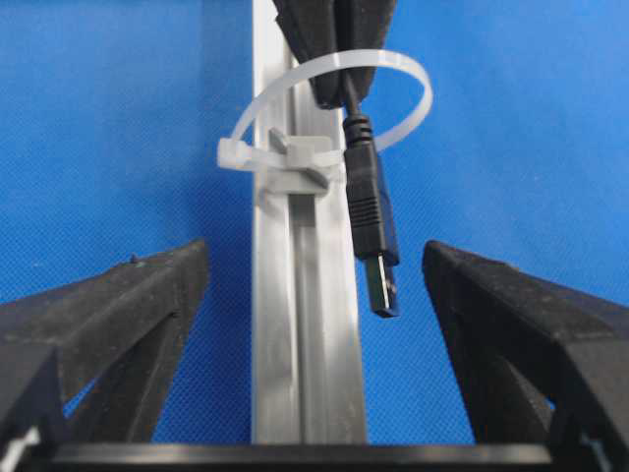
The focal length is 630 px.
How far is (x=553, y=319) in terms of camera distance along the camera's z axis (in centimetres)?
9.2

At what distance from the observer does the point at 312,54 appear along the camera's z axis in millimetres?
157

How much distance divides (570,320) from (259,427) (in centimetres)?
9.1

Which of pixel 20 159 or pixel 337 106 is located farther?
pixel 20 159

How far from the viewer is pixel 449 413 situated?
0.187m

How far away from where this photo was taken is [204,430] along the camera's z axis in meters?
0.180

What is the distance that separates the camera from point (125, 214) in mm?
211

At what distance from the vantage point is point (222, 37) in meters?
0.250

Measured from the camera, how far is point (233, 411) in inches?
7.22

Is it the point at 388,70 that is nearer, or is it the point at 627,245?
the point at 627,245

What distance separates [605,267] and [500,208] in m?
0.040

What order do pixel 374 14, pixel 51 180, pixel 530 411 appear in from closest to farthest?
pixel 530 411, pixel 374 14, pixel 51 180

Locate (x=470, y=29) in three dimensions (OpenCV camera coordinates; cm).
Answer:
(7.0, -8.5, 26.2)

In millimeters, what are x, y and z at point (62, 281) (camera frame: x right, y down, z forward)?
(-77, 16, 199)

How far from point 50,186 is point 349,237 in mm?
107

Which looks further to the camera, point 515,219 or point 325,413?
point 515,219

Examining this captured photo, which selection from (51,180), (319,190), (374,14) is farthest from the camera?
(51,180)

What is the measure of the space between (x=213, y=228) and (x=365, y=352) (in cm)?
6.5

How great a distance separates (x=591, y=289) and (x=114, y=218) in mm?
162

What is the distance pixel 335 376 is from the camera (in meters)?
0.162

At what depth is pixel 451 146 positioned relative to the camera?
0.233 metres

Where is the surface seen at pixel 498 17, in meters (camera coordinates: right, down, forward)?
(0.083, -0.092, 0.266)

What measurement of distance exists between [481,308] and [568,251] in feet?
0.384
